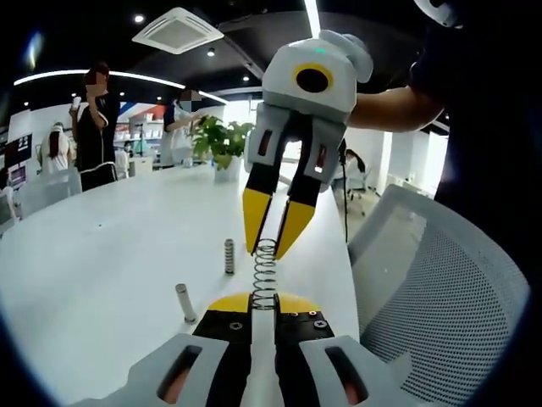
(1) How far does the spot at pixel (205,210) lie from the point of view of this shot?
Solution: 48.3 cm
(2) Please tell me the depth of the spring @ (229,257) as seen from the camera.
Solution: 24.2 cm
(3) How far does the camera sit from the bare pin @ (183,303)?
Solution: 15.0 cm
